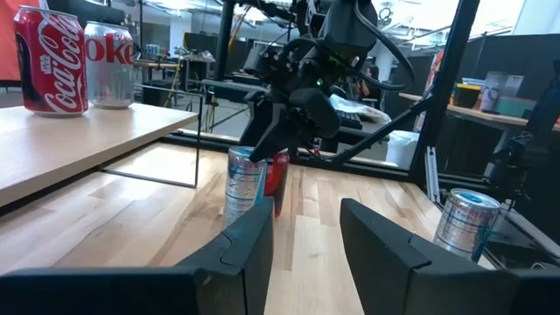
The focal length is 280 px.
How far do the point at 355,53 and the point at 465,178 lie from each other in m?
0.69

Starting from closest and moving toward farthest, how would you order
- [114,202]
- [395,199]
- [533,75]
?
[114,202], [395,199], [533,75]

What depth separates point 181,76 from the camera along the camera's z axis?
428.0 centimetres

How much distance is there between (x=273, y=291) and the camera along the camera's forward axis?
328mm

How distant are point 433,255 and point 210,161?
2.235ft

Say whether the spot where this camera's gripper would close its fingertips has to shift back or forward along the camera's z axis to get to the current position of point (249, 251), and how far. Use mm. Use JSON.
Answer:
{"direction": "back", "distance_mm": 45}

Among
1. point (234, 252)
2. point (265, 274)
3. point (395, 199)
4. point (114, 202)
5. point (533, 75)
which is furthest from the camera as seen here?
point (533, 75)

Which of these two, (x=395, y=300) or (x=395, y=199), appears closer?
(x=395, y=300)

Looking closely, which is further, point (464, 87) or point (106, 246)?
point (464, 87)

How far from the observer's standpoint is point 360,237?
0.275 feet

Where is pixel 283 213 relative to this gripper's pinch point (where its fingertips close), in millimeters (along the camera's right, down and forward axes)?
(-8, 77, 405)

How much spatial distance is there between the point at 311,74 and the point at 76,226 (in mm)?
383

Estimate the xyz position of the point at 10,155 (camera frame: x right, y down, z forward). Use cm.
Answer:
(-22.4, -0.4, 23.0)

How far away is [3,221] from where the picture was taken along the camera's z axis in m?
0.38

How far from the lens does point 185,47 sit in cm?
425.3

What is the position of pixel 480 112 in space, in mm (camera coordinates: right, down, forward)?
(1459, -351, 2065)

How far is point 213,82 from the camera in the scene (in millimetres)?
1178

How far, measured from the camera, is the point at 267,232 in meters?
0.08

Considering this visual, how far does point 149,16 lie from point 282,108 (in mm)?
4745

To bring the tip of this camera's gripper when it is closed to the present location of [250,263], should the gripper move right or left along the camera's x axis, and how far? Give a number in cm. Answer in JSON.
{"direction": "left", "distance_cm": 1.7}

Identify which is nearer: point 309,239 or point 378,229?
point 378,229

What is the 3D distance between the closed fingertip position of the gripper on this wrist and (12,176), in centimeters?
22.0

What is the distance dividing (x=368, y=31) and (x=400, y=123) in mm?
462

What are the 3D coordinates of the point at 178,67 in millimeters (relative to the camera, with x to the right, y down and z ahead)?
(-1489, -1327, 4053)

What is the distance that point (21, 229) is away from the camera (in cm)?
36.6

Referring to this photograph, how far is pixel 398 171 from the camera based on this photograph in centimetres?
80.6

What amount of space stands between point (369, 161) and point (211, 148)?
46.0 centimetres
